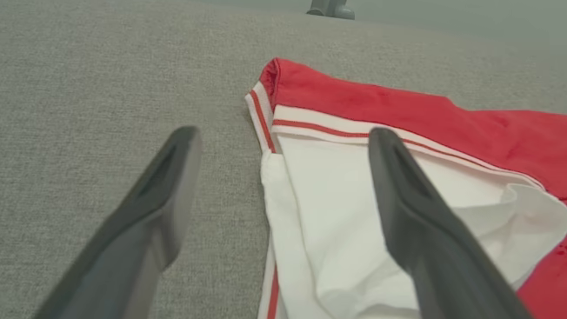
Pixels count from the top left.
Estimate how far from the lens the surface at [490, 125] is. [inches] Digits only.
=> 11.5
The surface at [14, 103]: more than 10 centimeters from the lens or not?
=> yes
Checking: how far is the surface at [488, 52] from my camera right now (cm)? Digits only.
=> 44.1
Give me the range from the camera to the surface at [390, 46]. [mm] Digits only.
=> 401
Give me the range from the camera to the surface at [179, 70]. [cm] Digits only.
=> 30.1
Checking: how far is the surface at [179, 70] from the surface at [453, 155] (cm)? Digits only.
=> 19.1
